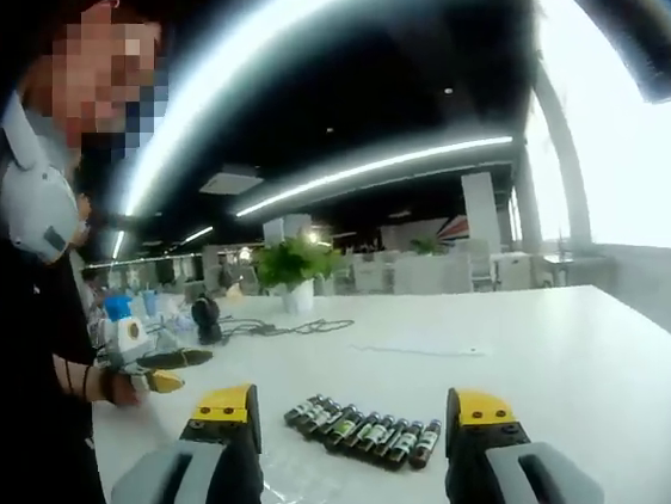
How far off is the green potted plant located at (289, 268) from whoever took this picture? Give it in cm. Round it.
~99cm

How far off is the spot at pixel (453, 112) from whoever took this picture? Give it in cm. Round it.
~275cm

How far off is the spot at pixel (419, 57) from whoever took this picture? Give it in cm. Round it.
~187cm

